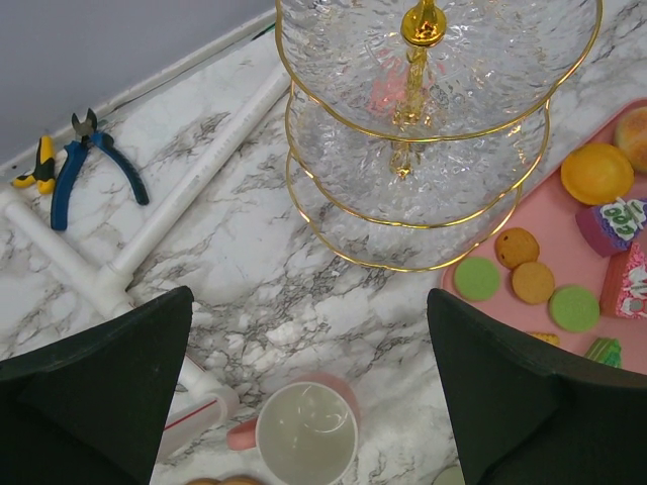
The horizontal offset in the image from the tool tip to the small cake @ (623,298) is 27 cm to the right.
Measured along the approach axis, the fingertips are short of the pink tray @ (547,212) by 21 cm.
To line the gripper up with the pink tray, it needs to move 23 cm to the right.
